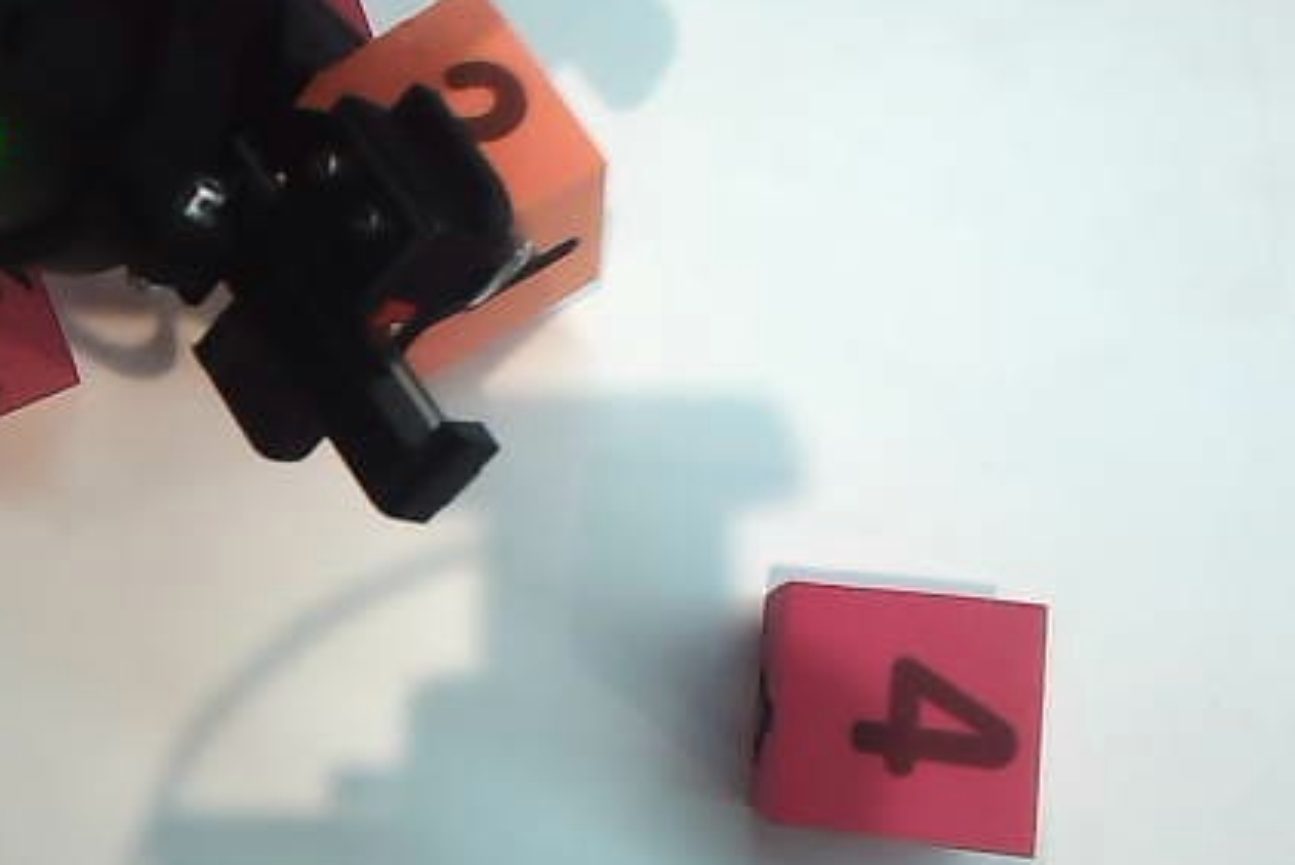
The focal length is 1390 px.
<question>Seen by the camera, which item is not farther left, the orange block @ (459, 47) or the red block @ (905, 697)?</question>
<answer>the red block</answer>
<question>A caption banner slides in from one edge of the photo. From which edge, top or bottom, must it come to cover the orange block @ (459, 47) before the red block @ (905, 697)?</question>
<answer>top</answer>
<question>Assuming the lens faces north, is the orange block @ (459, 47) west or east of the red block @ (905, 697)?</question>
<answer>west</answer>
